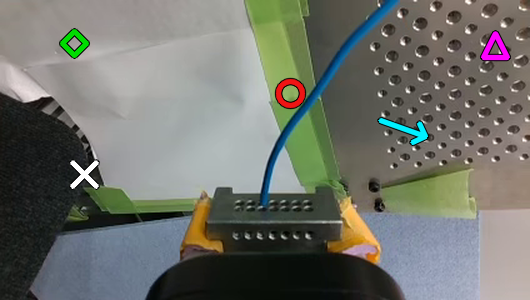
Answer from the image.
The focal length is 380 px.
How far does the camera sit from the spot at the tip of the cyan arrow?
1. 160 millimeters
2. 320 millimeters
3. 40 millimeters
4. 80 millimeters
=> 2
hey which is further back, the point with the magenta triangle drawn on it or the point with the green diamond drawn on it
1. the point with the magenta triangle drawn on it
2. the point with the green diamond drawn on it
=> 2
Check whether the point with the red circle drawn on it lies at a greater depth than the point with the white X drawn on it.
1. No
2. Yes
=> 1
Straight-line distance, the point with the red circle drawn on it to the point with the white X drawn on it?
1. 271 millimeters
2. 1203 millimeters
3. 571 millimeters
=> 1
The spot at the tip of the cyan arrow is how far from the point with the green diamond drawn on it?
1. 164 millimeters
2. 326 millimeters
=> 2
